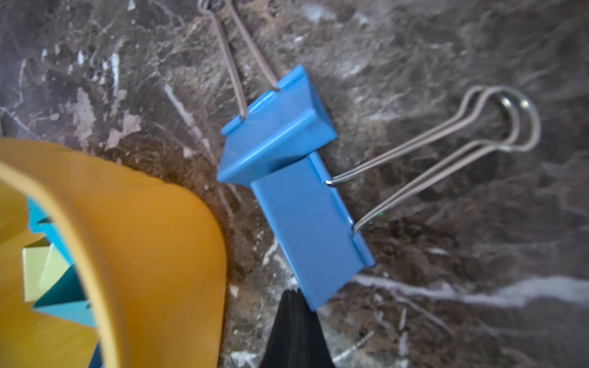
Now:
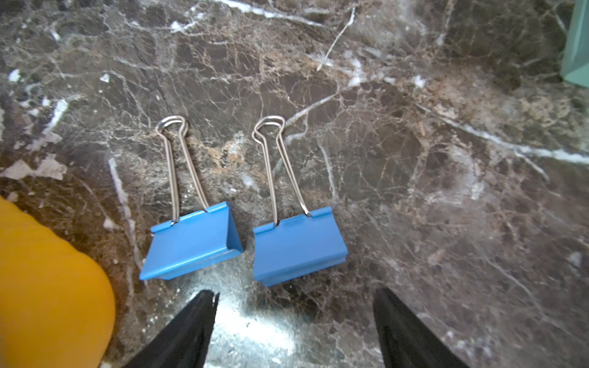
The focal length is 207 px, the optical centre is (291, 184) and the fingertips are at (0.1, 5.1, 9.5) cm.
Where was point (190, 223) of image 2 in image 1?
[262, 112]
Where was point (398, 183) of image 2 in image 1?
out of view
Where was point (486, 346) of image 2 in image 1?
out of view
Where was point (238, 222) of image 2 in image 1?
[318, 80]
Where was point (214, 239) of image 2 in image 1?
[296, 111]
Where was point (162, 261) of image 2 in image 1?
[241, 151]
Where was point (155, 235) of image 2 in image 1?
[227, 137]
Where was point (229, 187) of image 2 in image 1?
[291, 39]
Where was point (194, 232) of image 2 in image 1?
[269, 118]
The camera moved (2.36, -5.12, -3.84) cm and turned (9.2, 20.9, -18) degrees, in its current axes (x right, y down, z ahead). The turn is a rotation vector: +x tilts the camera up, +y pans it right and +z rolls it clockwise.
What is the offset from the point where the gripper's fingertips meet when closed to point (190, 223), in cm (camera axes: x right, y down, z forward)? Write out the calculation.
Match in image 1: (262, 112)
Lens distortion: small
Corrected for the turn = (262, 112) rotated by (-9.2, -20.9, 18) degrees = (203, 124)
Shift in y = 124 - 223 = -99 px
Pixels from centre = 124 - 184 = -60 px
Depth = (focal length * move down - pixels from centre * move ahead) / shift = (207 * (-5.12) - (-60) * (-3.84)) / (-99) = (-1059.84 - 230.4) / (-99) = -1290.24 / (-99) = 13.0 cm
Right of the camera ~ -6.4 cm
Down from the camera ~ 2.3 cm
From the fingertips = (right, down, depth) - fingertips = (-6.4, 2.3, 13.0) - (0.1, 5.1, 9.5) = (-6.5, -2.8, 3.5) cm
If I closed now, would that point be between the fingertips? no
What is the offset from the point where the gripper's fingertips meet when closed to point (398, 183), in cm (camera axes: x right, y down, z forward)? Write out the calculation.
Match in image 1: out of view, so can't triangulate
Depth ~ 13.5 cm
Right of the camera = (x - centre x) * depth / focal length = (398 - 291) * 13.5 / 207 = 7.0 cm
Down from the camera = (y - centre y) * depth / focal length = (183 - 184) * 13.5 / 207 = -0.1 cm
From the fingertips = (right, down, depth) - fingertips = (7.0, -0.1, 13.5) - (0.1, 5.1, 9.5) = (6.9, -5.2, 4.0) cm
If I closed now, would that point be between the fingertips? no
